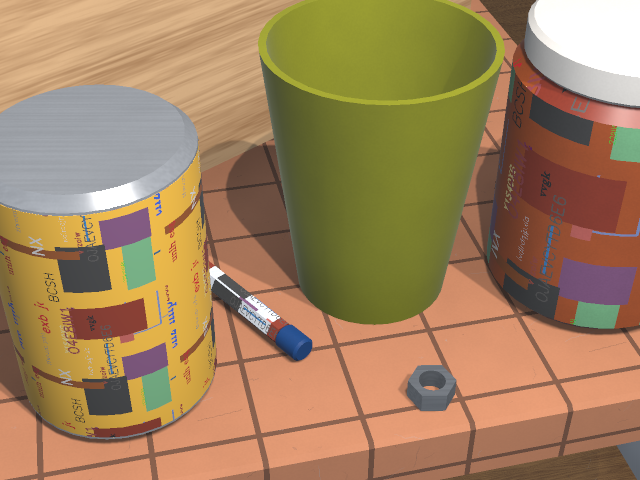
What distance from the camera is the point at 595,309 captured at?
399mm

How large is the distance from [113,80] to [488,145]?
198mm

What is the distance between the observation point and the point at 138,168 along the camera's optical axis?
0.31 m

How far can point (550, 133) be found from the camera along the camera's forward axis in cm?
36.5

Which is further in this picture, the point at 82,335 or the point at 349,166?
the point at 349,166

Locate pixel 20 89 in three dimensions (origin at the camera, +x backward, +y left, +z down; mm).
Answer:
(-407, 122, -61)

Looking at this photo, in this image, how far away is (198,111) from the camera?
0.48m

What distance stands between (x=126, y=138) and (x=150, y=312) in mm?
58

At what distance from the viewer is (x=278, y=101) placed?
1.176ft

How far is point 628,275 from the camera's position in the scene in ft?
1.27

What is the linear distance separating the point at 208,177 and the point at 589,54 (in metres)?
0.21

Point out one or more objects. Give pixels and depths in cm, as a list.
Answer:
- nut (431,396): 37.2 cm
- can (105,259): 31.1 cm

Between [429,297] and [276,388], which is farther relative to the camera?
[429,297]

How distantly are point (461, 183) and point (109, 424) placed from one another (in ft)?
0.52

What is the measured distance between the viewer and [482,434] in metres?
0.38

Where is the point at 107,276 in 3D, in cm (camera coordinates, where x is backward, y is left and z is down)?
(-31.5, 6.7, 1.2)

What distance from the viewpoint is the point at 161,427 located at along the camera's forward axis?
14.40 inches
